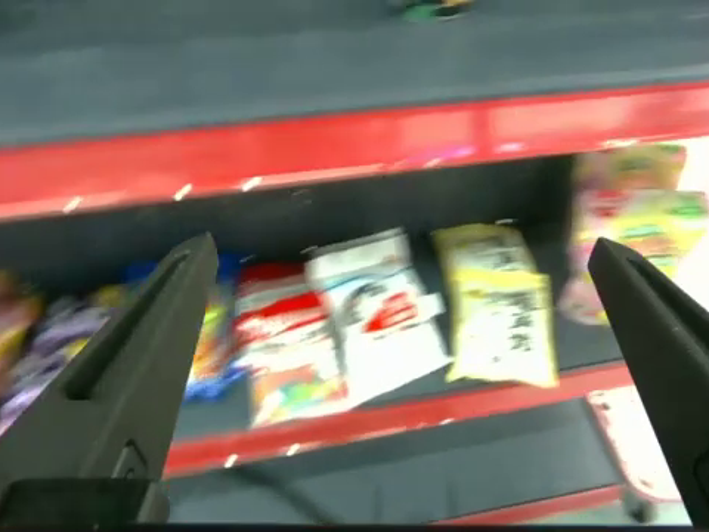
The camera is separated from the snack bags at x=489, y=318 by 67 centimetres.
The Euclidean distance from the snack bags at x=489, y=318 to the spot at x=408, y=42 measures 41 centimetres.
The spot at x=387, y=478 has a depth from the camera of 93 centimetres.
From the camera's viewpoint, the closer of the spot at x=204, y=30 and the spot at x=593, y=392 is the spot at x=204, y=30.
